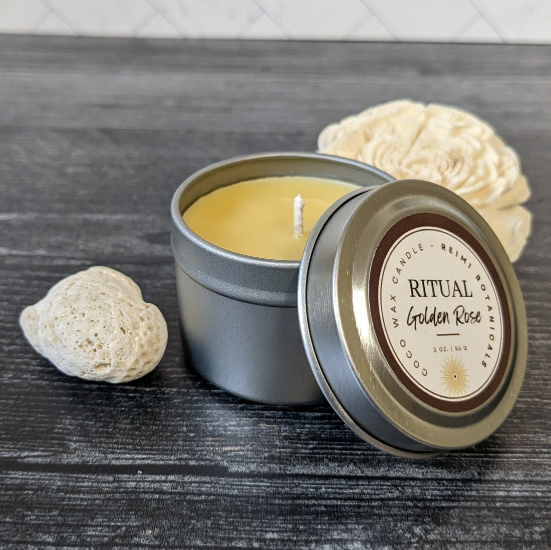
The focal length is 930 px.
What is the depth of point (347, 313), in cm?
20.6
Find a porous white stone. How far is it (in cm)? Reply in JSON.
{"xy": [96, 326], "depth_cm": 23.2}
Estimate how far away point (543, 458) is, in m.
0.226
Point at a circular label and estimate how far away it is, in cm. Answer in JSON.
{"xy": [440, 312], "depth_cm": 21.8}
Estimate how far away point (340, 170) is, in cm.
26.6
